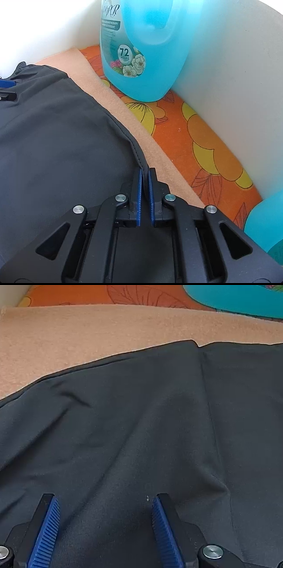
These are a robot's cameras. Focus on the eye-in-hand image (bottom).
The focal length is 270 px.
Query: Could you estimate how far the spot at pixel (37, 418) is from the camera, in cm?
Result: 14.0 centimeters
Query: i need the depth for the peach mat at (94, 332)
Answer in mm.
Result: 191 millimeters
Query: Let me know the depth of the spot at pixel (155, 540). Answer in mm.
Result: 111 millimeters
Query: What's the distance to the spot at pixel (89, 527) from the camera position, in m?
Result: 0.110 meters
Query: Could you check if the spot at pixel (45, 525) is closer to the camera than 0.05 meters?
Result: nope
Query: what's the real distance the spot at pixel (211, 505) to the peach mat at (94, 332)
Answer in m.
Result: 0.144 meters
